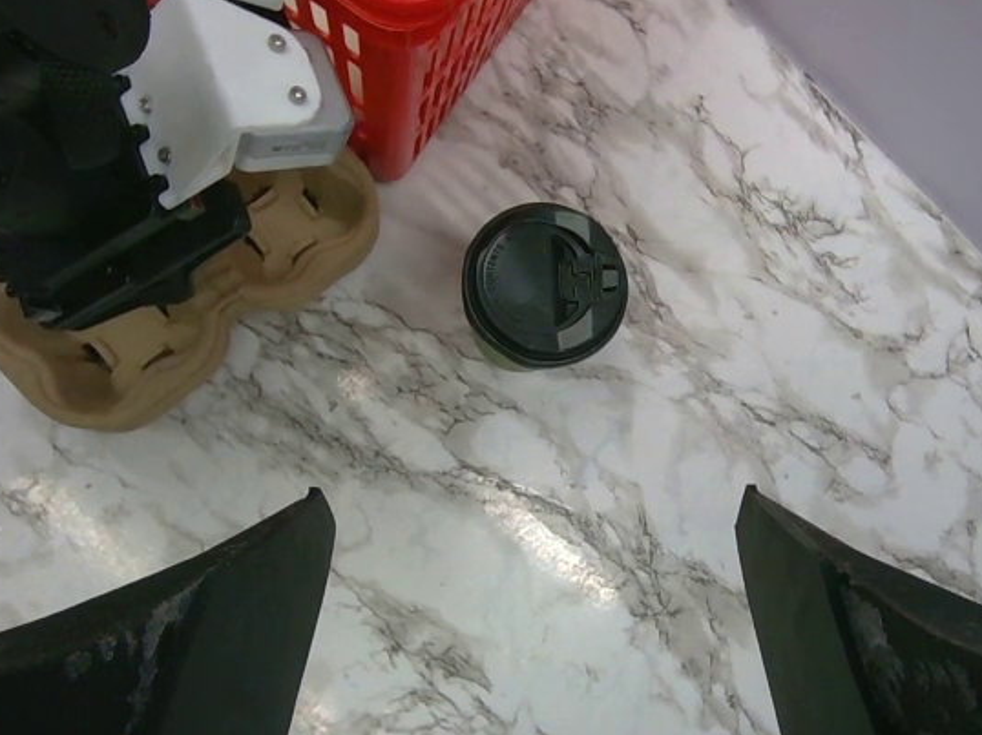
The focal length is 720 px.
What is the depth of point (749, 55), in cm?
54.8
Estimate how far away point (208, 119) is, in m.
0.236
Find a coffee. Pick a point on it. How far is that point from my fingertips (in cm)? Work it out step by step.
Where the fingertips would meet: at (532, 512), depth ≈ 14.9 cm
Coffee: at (541, 287), depth ≈ 37.6 cm
Ahead = object depth - fingertip depth = 37.6 - 14.9 = 22.7 cm
Right of the fingertips ≈ -0.5 cm
Down from the fingertips ≈ -8.8 cm
Distance = sqrt(ahead^2 + right^2 + down^2) = sqrt(22.7^2 + (-0.5)^2 + (-8.8)^2) = 24.4 cm
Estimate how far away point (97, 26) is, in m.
0.173
